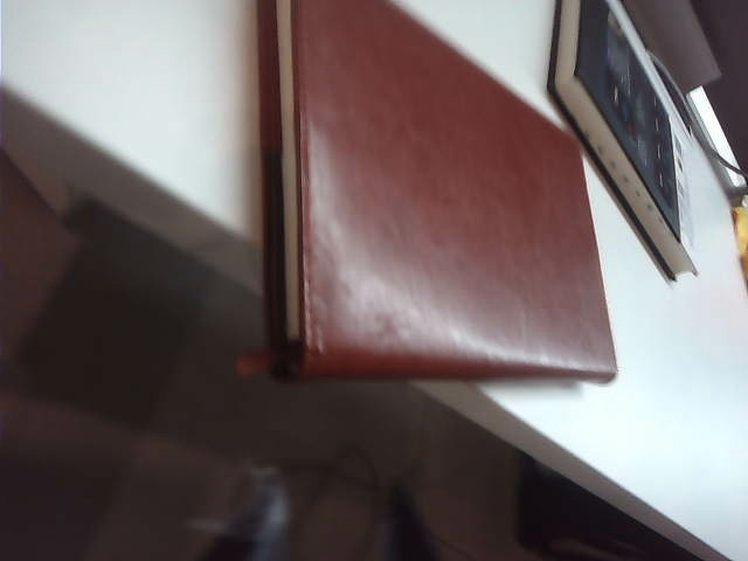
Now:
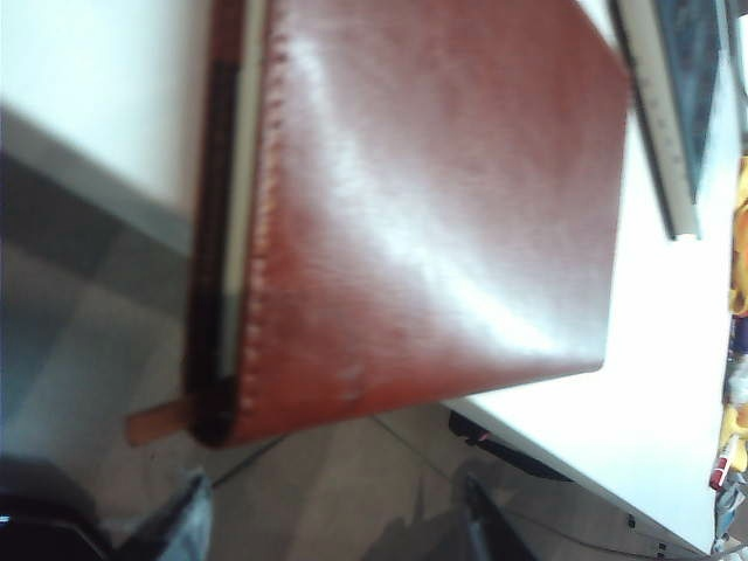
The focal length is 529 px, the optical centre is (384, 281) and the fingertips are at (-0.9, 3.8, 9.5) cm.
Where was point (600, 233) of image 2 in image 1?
[577, 257]
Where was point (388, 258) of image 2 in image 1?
[394, 266]
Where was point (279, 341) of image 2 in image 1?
[327, 308]
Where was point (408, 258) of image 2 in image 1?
[409, 267]
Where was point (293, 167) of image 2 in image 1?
[322, 206]
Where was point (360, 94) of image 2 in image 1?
[358, 159]
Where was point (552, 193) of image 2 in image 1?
[521, 224]
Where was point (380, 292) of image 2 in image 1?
[393, 288]
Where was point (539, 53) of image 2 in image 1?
[489, 128]
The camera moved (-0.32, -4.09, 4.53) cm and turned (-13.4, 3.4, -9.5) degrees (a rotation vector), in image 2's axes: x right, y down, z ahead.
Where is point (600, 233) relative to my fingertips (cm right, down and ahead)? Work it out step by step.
Match in image 1: (577, 257)
Lens distortion: small
Corrected for the turn = (577, 257) rotated by (13.4, -3.4, 9.5) degrees = (559, 162)
Parallax in y = 162 - 233 = -71 px
Pixels from centre = 162 - 281 = -119 px
Depth = (focal length × move down - pixels from centre × move ahead) / parallax = (529 × (-4.09) - (-119) × 4.53) / (-71) = (-2163.61 - (-539.07)) / (-71) = -1624.54 / (-71) = 22.9 cm
Right of the camera = (x - centre x) × depth / focal length = (600 - 384) × 22.9 / 529 = 9.4 cm
Down from the camera = (y - centre y) × depth / focal length = (233 - 281) × 22.9 / 529 = -2.1 cm
From the fingertips = (right, down, depth) - fingertips = (9.4, -2.1, 22.9) - (-0.9, 3.8, 9.5) = (10.3, -5.9, 13.4) cm
Between the fingers? no
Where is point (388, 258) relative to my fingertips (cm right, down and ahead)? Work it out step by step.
Match in image 1: (394, 266)
Lens distortion: small
Corrected for the turn = (394, 266) rotated by (13.4, -3.4, 9.5) degrees = (375, 139)
Parallax in y = 139 - 258 = -119 px
Pixels from centre = 139 - 281 = -142 px
Depth = (focal length × move down - pixels from centre × move ahead) / parallax = (529 × (-4.09) - (-142) × 4.53) / (-119) = (-2163.61 - (-643.26)) / (-119) = -1520.35 / (-119) = 12.8 cm
Right of the camera = (x - centre x) × depth / focal length = (388 - 384) × 12.8 / 529 = 0.1 cm
Down from the camera = (y - centre y) × depth / focal length = (258 - 281) × 12.8 / 529 = -0.6 cm
From the fingertips = (right, down, depth) - fingertips = (0.1, -0.6, 12.8) - (-0.9, 3.8, 9.5) = (1.0, -4.4, 3.3) cm
Between the fingers? no
